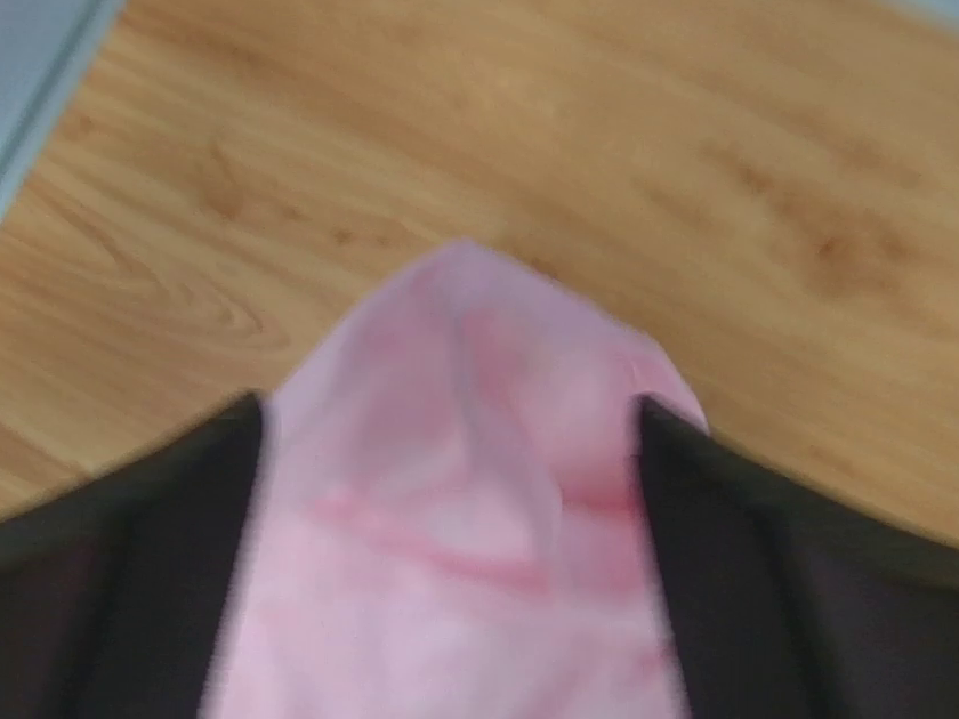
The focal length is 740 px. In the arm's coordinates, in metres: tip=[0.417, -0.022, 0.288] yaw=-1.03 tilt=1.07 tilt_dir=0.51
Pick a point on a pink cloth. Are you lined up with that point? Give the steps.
Pink cloth: pixel (466, 481)
Going straight down, the gripper lands at: (426, 439)
Offset right in the image ≈ 0.021 m
Offset up in the image ≈ -0.022 m
Image right, in the arm's axes = (cos(yaw), sin(yaw)) = (cos(-1.03), sin(-1.03)) = (0.515, -0.857)
Image up, in the arm's axes = (-sin(yaw), cos(yaw)) = (0.857, 0.515)
Move = offset right × image right + offset up × image up = 0.021 × (0.515, -0.857) + (-0.022) × (0.857, 0.515) = (-0.008, -0.029) m
New position = tip + move = (0.417, -0.022) + (-0.008, -0.029) = (0.409, -0.051) m
Distance to move = √((-0.008)² + (-0.029)²) = 0.030 m
Lined up (within 0.02 m)? 0.030 ≥ 0.02, so no
